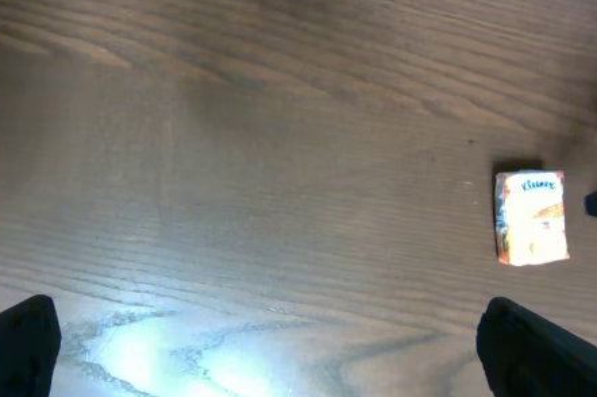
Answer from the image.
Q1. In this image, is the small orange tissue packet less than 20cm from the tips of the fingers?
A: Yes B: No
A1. B: No

